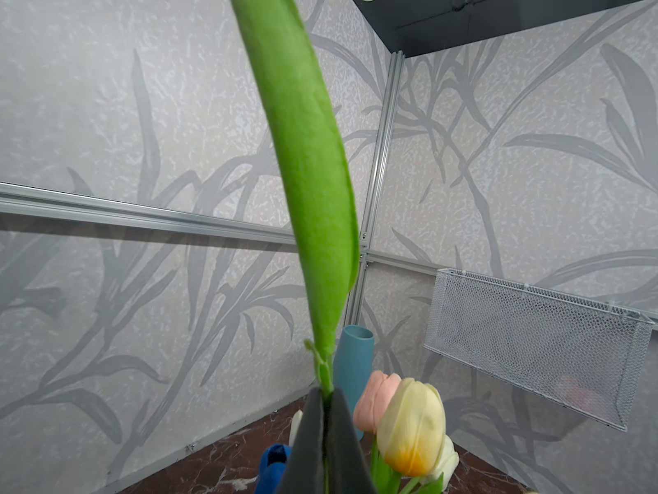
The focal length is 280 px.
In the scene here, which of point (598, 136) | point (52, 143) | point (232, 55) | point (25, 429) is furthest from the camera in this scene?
point (598, 136)

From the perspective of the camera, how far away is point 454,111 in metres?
0.76

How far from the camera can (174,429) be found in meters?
0.51

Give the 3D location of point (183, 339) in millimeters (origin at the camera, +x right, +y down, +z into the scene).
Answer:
(-261, 154, 496)

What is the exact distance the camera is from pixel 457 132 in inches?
29.48

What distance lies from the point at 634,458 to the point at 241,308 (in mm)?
803

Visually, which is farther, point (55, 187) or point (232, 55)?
point (232, 55)

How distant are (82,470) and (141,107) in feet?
1.64

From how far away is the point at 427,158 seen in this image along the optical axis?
2.611 feet

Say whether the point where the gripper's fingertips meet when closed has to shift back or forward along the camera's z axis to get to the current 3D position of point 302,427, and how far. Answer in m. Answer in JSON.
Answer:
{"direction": "back", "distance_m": 0.019}

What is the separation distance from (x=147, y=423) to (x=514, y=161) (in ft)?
3.00

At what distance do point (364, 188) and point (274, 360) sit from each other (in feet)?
1.72

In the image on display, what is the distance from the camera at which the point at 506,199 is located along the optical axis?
2.210 ft

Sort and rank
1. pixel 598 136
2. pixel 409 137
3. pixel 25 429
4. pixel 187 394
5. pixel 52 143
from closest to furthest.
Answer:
1. pixel 52 143
2. pixel 25 429
3. pixel 187 394
4. pixel 598 136
5. pixel 409 137

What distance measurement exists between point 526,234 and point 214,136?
69.7 centimetres

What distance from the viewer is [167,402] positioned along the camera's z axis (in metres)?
0.49

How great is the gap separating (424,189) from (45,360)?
0.83 m

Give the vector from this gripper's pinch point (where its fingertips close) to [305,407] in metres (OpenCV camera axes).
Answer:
(-0.006, -0.006, -0.011)

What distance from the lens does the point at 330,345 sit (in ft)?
0.30

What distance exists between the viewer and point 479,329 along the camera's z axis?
2.200ft

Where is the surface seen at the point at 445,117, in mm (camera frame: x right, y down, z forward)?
(325, -335, 769)

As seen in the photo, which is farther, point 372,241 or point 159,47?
point 372,241

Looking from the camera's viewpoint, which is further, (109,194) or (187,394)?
(187,394)

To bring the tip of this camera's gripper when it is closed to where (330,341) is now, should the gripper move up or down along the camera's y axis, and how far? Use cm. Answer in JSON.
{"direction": "up", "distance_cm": 2.1}

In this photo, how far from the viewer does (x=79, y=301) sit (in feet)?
1.22

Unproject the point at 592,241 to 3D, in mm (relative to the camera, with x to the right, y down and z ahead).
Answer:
(549, -12, 576)

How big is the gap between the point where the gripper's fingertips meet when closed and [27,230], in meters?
0.43
